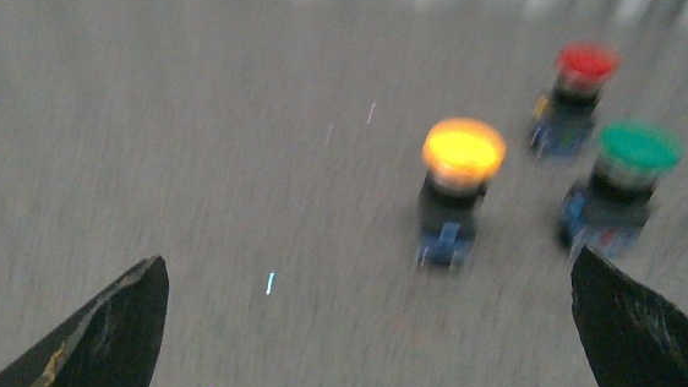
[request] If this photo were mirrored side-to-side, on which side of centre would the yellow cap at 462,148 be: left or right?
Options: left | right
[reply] left
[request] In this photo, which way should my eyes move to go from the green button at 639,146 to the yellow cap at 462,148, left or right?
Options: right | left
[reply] left
